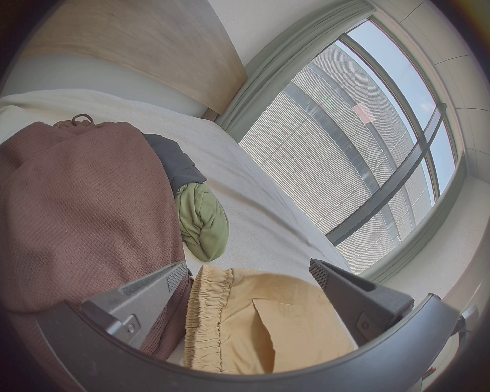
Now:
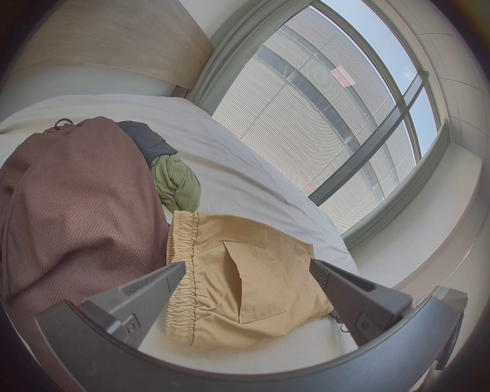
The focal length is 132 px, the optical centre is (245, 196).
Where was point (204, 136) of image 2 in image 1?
[232, 163]
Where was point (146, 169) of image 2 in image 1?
[170, 198]
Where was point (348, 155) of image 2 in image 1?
[366, 194]
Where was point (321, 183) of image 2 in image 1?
[340, 222]
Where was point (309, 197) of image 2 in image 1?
[326, 235]
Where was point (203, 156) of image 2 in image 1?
[230, 187]
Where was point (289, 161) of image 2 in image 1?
[309, 196]
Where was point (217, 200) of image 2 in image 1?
[243, 241]
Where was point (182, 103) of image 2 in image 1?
[211, 126]
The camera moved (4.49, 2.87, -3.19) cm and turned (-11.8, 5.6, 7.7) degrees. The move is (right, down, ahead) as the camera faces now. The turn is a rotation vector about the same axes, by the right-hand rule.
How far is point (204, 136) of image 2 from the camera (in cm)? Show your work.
Same point in image 1: (232, 163)
Lens distortion: too large to triangulate
Depth ≈ 54.7 cm
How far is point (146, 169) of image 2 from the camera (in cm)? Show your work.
Same point in image 1: (170, 198)
Lens distortion: too large to triangulate
Depth ≈ 17.8 cm
